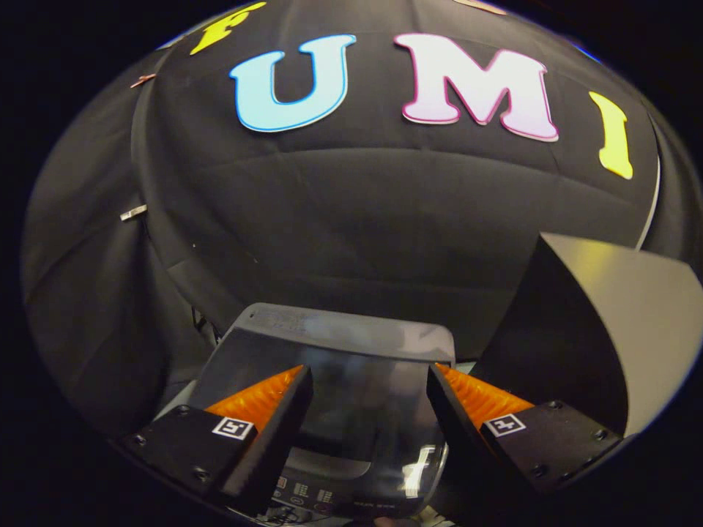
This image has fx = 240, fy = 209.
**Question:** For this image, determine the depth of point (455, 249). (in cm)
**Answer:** ~52.8 cm

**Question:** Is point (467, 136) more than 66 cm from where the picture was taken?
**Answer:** nope

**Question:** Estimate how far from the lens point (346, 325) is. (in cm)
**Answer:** ~34.7 cm

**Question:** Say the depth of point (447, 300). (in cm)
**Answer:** ~63.1 cm

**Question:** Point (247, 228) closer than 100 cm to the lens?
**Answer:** yep

